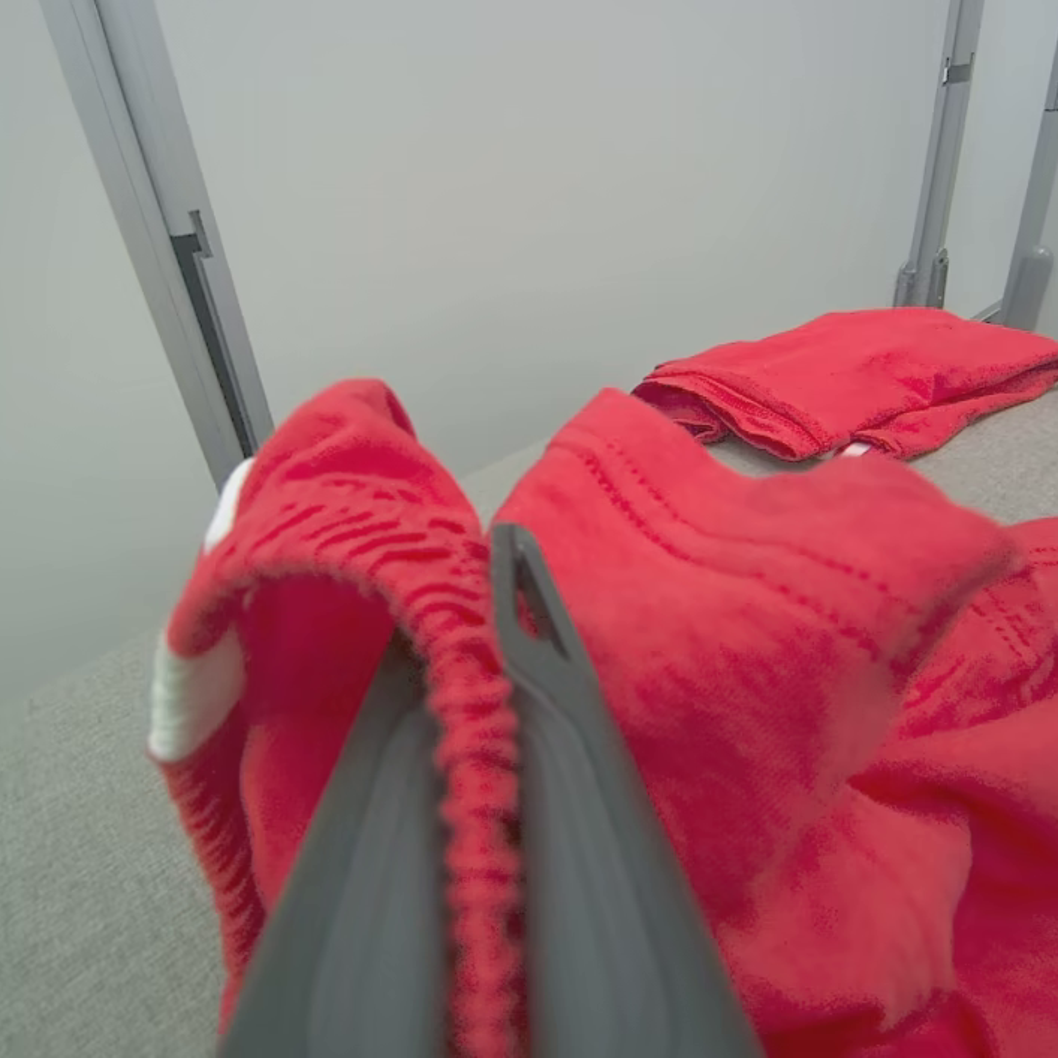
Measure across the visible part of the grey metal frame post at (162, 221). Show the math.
True size: about 6.4 cm
Edge pixels: (123, 233), (209, 207)
Apparent size = sqrt((209 - 123)^2 + (233 - 207)^2) = 90 px
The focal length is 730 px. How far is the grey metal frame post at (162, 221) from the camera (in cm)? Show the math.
Distance from the camera = focal length * true size / apparent size = 730 * 6.4 / 90 = 51.9 cm
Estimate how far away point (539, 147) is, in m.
0.69
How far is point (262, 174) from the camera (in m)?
0.56
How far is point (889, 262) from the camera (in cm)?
111.2
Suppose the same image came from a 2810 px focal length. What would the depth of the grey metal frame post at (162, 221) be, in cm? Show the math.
Distance from the camera = focal length * true size / apparent size = 2810 * 6.4 / 90 = 199.8 cm
